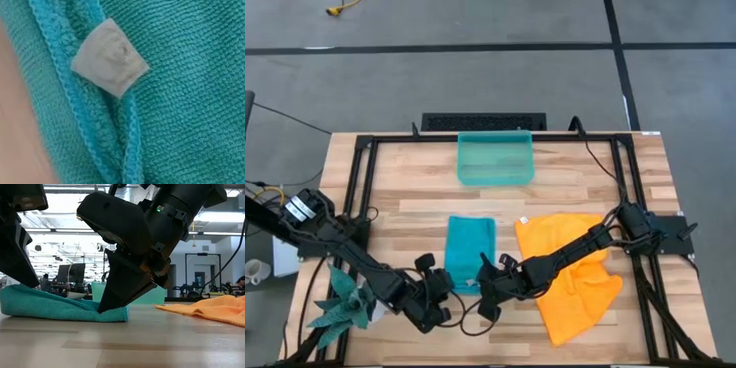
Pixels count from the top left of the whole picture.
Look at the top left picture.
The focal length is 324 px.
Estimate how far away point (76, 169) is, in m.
0.11
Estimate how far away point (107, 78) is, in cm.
11.2
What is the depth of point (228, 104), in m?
0.11
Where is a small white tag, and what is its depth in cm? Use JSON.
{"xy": [111, 55], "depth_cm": 11.2}
